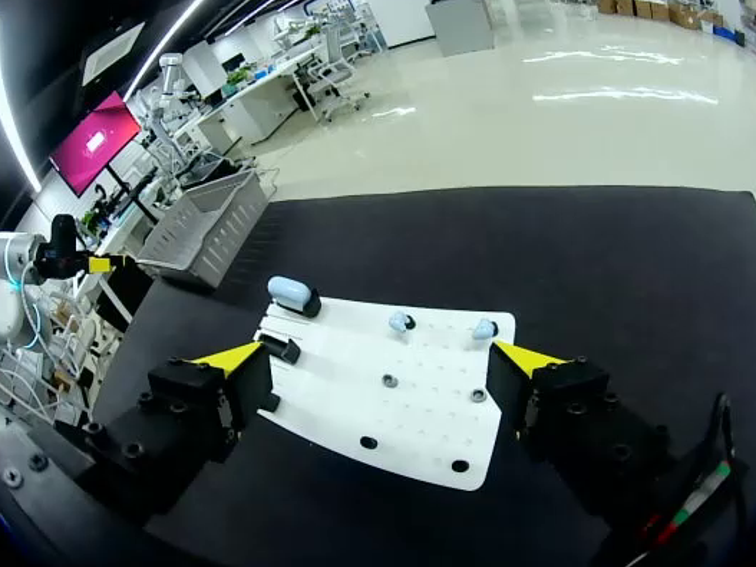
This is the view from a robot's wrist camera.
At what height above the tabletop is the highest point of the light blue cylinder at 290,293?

approx. 2.1 inches

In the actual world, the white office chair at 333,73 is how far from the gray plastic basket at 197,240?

approx. 117.4 inches

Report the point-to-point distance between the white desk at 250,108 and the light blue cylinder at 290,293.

approx. 151.6 inches

